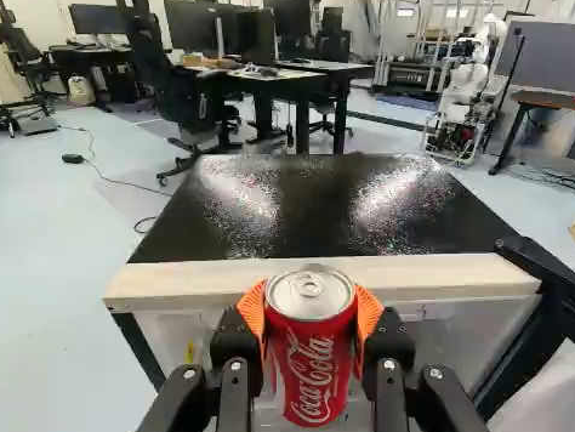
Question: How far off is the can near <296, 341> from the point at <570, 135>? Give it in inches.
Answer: Roughly 142.5 inches.

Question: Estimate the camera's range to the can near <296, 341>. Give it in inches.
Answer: Roughly 6.2 inches.

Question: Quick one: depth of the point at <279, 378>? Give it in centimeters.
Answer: Roughly 18.4 centimeters.

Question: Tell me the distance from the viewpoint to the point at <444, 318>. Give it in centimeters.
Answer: Roughly 42.2 centimeters.

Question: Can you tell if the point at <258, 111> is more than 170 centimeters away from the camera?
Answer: Yes.

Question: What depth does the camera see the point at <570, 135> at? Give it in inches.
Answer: Roughly 99.4 inches.

